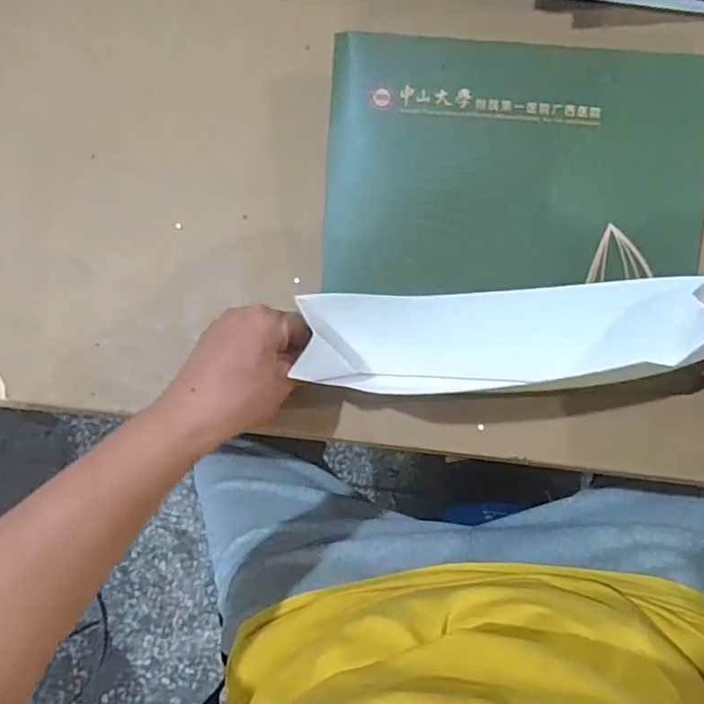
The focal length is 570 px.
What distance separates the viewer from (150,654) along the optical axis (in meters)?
1.094

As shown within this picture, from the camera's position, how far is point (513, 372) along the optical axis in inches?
15.73

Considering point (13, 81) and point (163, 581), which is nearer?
point (13, 81)

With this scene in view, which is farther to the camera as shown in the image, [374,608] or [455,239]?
[455,239]

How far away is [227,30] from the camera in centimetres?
48.2

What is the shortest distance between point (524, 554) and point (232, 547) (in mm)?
283

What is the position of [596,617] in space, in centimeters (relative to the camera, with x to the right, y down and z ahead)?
(15.2, 16.5, 32.6)

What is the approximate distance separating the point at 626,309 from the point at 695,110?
14.8 cm

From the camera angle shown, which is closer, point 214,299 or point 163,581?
point 214,299

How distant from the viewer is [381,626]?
34.8 centimetres

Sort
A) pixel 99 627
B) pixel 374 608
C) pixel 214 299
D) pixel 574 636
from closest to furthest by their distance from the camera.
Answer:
pixel 574 636
pixel 374 608
pixel 214 299
pixel 99 627

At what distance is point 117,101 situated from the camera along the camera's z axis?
1.586 feet

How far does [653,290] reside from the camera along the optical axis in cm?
34.9

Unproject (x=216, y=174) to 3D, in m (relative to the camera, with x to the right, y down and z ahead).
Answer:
(-0.100, -0.133, 0.464)

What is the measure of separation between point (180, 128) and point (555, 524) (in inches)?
17.37

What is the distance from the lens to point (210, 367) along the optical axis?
0.349 m

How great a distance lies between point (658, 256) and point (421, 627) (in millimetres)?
300

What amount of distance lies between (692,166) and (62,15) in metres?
0.488

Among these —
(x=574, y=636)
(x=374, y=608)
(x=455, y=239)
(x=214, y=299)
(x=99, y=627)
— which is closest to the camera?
(x=574, y=636)

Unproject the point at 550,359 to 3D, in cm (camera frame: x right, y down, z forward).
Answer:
(14.1, 0.6, 38.9)

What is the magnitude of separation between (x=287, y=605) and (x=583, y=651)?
241mm

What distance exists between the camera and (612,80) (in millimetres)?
382

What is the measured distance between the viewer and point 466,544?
1.556 feet
